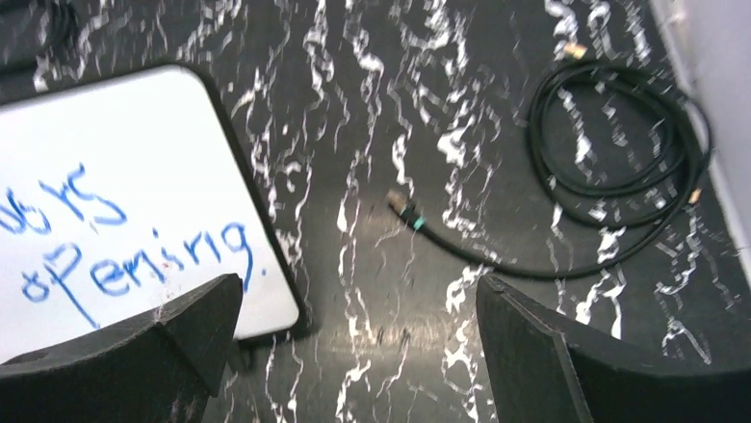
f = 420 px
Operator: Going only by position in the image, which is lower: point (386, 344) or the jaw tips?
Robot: Point (386, 344).
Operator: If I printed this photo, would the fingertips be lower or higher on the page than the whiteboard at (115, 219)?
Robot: Lower.
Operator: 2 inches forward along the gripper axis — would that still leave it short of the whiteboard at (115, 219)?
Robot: Yes.
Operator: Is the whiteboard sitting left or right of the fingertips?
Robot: left
